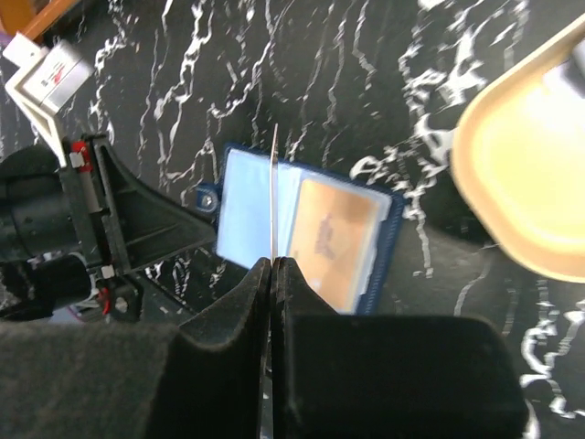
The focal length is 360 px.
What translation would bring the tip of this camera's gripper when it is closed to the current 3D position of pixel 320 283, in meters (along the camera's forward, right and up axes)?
(0.121, 0.029, -0.028)

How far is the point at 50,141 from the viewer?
232 millimetres

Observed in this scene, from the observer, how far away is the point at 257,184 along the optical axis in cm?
29.1

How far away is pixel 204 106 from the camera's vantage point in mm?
314

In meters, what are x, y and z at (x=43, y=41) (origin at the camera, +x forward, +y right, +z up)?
(0.432, -0.303, 0.220)

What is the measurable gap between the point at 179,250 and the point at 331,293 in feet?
0.426

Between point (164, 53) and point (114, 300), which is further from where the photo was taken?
point (114, 300)

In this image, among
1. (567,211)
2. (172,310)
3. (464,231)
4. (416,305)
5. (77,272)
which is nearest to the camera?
(567,211)

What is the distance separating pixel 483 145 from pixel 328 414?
211 mm

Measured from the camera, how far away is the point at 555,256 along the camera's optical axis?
0.626 ft

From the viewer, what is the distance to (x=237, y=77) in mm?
289

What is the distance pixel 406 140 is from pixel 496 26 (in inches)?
2.94

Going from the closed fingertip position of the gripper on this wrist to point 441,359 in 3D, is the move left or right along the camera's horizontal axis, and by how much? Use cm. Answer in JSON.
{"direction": "right", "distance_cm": 2.1}

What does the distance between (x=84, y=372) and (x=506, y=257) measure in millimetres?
230

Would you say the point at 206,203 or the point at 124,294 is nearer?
the point at 206,203

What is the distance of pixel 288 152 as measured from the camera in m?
0.277

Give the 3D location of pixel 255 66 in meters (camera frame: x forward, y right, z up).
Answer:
(0.278, -0.029, 0.121)

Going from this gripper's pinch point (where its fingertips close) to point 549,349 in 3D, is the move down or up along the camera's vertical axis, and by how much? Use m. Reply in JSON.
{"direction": "down", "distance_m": 0.057}

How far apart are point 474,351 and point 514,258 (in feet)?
0.684

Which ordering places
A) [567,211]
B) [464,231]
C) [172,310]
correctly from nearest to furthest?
[567,211] → [464,231] → [172,310]

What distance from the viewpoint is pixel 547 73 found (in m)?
0.175

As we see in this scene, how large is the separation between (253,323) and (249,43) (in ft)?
0.838

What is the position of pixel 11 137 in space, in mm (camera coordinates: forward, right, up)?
(530, -420, 127)

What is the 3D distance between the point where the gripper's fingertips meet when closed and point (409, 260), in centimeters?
12.7

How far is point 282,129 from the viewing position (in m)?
0.275

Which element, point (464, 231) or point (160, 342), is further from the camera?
point (464, 231)

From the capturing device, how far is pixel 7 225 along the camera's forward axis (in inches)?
9.11
